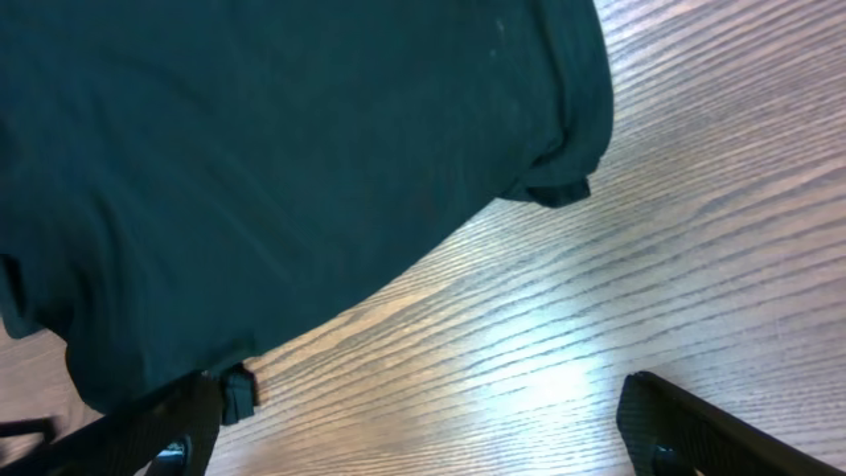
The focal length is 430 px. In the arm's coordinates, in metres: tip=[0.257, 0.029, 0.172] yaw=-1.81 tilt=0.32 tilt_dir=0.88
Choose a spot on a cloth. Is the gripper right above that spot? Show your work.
Cloth: at (257, 146)
Where the gripper would land: (506, 212)
Gap right in the image: about -0.173 m
Gap up in the image: about 0.035 m
Image right, in the arm's axes = (cos(yaw), sin(yaw)) = (cos(-1.81), sin(-1.81)) = (-0.237, -0.972)
Image up, in the arm's axes = (-sin(yaw), cos(yaw)) = (0.972, -0.237)
Move = gap right * image right + gap up * image up = -0.173 * (-0.237, -0.972) + 0.035 * (0.972, -0.237) = (0.075, 0.160) m
Goal = tip + move = (0.257, 0.029) + (0.075, 0.160) = (0.332, 0.189) m
Length of the move = sqrt(0.075^2 + 0.160^2) = 0.177 m
Lined up (within 0.02 m)? 0.177 >= 0.02, so no
